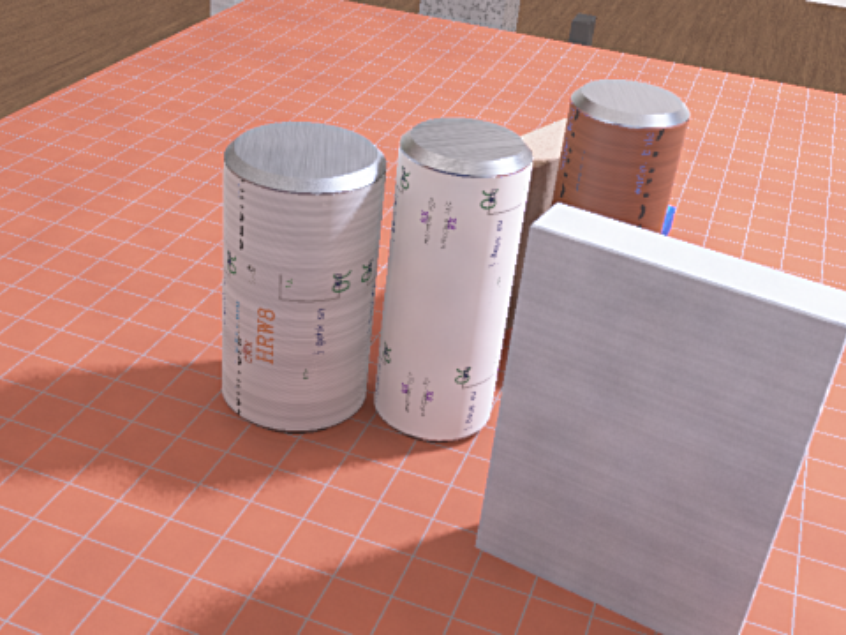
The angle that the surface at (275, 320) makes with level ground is 90 degrees.
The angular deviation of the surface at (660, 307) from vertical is 0 degrees.
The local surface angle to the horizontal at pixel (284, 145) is 0 degrees.
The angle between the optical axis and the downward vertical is 59 degrees.
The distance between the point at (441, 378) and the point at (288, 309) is 7.1 cm.
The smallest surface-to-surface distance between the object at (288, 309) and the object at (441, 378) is 0.4 cm.
